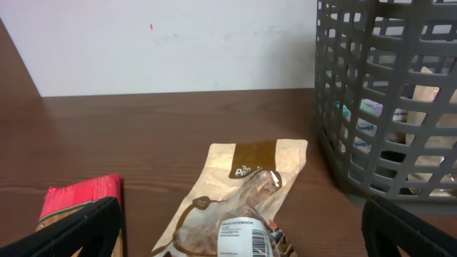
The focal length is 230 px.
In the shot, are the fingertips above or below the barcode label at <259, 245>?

above

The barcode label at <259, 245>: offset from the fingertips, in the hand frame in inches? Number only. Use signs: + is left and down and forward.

(-1.0, 4.3, 2.6)

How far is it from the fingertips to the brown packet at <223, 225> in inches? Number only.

5.5

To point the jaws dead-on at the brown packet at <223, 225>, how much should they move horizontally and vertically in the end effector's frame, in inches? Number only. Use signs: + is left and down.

(0.2, 4.3)

